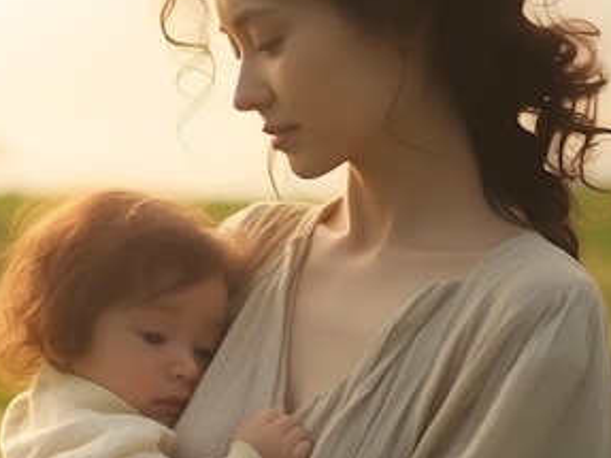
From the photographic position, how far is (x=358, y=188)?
232 centimetres

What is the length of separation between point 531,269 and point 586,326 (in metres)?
0.08

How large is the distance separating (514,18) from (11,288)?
2.12 ft

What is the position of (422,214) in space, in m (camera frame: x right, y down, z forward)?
(0.13, -0.02, 2.24)

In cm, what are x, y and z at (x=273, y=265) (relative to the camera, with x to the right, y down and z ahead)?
(-4, 4, 238)

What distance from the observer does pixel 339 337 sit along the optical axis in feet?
7.34

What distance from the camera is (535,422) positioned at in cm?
203

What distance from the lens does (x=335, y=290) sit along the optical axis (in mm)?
2284

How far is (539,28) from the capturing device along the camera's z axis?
89.1 inches

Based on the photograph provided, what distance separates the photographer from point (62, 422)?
2.13 metres

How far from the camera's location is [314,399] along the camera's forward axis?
2182mm

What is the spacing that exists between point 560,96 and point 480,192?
0.15m

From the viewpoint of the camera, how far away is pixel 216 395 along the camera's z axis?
2222 millimetres

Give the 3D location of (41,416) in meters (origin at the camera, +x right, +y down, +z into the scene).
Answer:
(-0.29, 0.21, 2.21)

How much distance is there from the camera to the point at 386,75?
2.17m

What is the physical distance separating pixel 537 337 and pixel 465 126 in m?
0.31

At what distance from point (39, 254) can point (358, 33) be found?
1.44 ft

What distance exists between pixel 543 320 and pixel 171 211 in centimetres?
45
